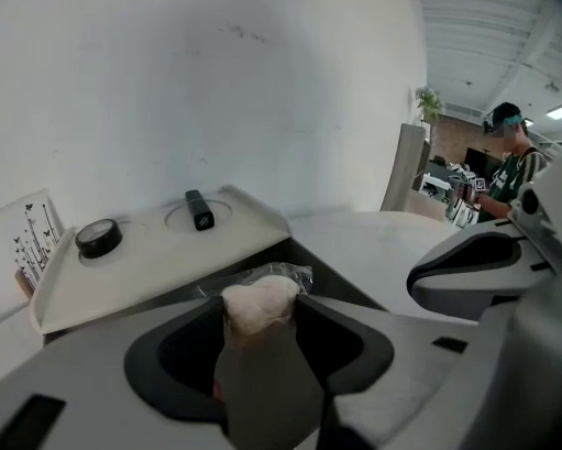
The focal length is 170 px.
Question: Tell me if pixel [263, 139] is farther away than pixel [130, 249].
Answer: yes

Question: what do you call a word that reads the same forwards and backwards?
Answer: a palindrome

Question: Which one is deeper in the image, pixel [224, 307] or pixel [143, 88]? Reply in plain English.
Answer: Between pixel [143, 88] and pixel [224, 307], the one lying at greater depth is pixel [143, 88].

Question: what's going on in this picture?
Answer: a wide-angle view past a gripper's dark jaws shows a pale tray with two dark objects on it against a white wall, with a person standing off to the right.

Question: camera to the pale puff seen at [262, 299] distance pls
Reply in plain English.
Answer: The camera depth at the pale puff seen at [262, 299] is 96 millimetres.

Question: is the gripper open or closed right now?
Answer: it's partly open, with a gap between the jaws.

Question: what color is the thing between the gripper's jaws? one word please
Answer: white

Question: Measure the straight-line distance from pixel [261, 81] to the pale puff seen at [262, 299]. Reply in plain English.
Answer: The vector from pixel [261, 81] to the pale puff seen at [262, 299] has a length of 281 millimetres.

